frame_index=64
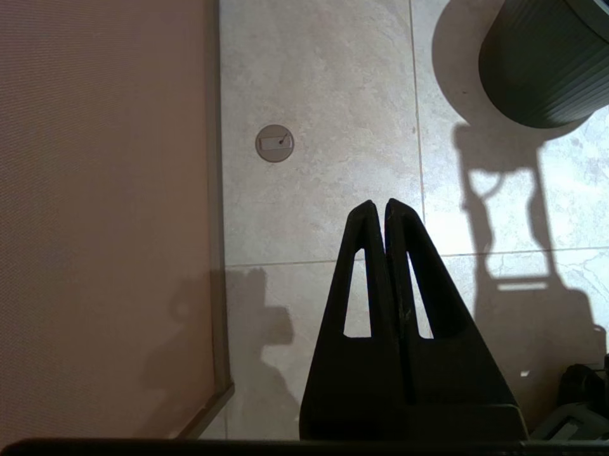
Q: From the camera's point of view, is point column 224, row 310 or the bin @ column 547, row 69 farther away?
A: Looks like point column 224, row 310.
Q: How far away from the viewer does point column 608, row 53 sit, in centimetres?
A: It's roughly 38.1 centimetres from the lens.
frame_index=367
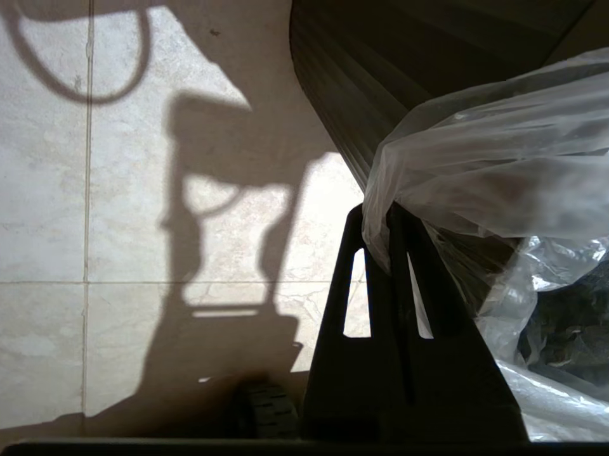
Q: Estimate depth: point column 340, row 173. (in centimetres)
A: Its depth is about 43.5 centimetres.
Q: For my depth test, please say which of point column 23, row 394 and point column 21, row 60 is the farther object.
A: Farther: point column 23, row 394
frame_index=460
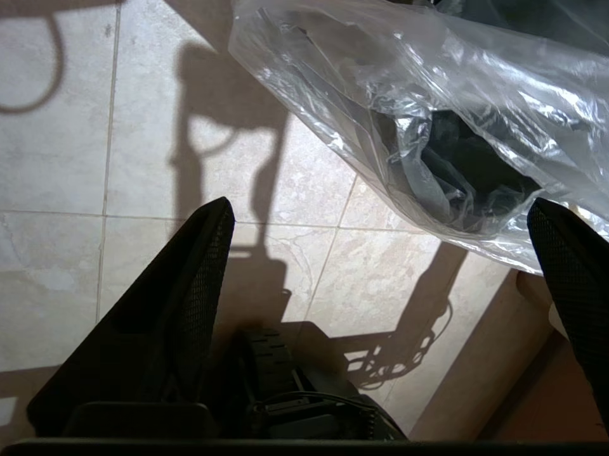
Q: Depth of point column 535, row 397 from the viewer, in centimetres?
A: Point column 535, row 397 sits about 113.3 centimetres away.
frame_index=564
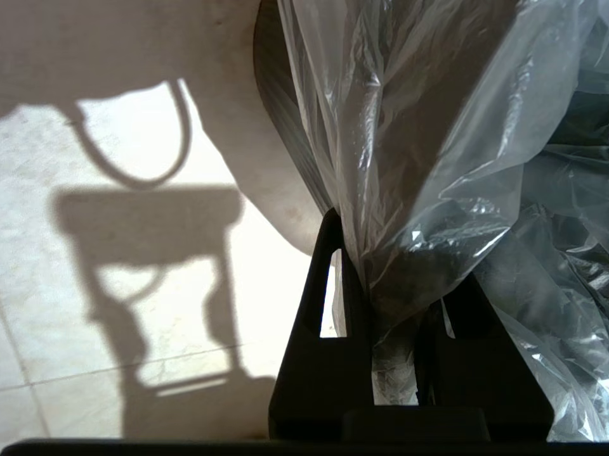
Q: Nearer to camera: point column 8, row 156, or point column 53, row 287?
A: Point column 8, row 156 is in front.
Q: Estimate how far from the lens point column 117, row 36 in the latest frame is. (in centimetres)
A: Roughly 29.6 centimetres.
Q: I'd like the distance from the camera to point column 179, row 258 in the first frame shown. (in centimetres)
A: Estimated at 48.6 centimetres.
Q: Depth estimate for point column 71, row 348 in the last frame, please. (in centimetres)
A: 40.9 centimetres or so.
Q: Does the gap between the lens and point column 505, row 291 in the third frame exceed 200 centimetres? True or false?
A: false
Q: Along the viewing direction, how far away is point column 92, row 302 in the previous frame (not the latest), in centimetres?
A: 54.7 centimetres or so.
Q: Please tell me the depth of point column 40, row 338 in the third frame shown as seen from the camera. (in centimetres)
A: Maybe 55.1 centimetres.
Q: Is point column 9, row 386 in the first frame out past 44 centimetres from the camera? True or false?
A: false
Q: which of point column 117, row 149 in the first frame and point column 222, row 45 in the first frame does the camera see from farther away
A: Point column 222, row 45 in the first frame sits farther back.
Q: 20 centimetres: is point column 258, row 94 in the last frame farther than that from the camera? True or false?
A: true
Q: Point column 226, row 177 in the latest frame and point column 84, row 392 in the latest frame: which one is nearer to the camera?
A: Point column 226, row 177 in the latest frame.
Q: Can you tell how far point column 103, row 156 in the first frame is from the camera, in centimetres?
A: Close to 34.9 centimetres.
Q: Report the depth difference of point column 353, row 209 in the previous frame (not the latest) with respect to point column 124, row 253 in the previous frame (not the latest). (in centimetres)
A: Approximately 9.6 centimetres.
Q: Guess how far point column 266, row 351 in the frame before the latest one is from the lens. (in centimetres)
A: Roughly 58.8 centimetres.
